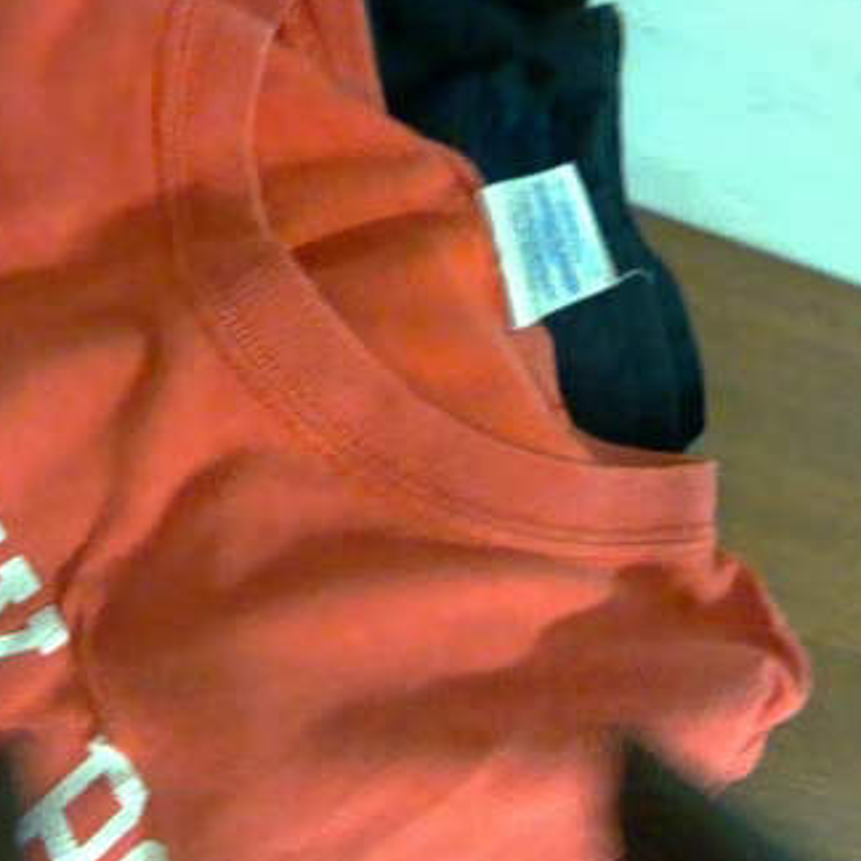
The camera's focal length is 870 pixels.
Which way should you move, and how far in each direction, so you point directly at the fabric @ (500, 57) in cm? Answer in a sentence.
Answer:
Shift 4.9 centimeters right and 6.9 centimeters up.
Which way should you move, and how far in each direction, so you point directly at the tag in cm? Answer in a sentence.
Answer:
Shift 5.7 centimeters right and 2.5 centimeters up.
Report the depth value at the tag. Give it in cm. Answer in a sentence.
Answer:
Its depth is about 21.2 centimeters.
Would moving the gripper 34 centimeters in its pointing direction leave it still before the fabric @ (500, 57)? Answer yes or no.
Answer:
no
Lateral offset direction of the T-shirt @ (46, 447) relative to the TCP: left or right? Answer in a sentence.
Answer:
For the T-shirt @ (46, 447), it's left.
